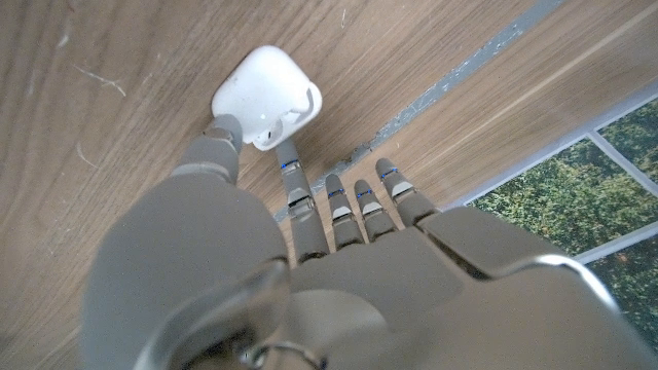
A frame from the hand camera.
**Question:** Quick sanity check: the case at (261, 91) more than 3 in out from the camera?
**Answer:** Yep

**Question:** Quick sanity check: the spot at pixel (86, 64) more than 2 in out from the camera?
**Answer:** Yep

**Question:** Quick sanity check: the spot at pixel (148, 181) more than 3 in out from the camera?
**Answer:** Yep

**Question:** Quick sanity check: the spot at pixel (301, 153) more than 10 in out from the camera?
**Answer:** Nope

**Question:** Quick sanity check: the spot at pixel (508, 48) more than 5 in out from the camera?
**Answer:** Yep

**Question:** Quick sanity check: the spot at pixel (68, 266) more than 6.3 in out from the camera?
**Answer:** Yep

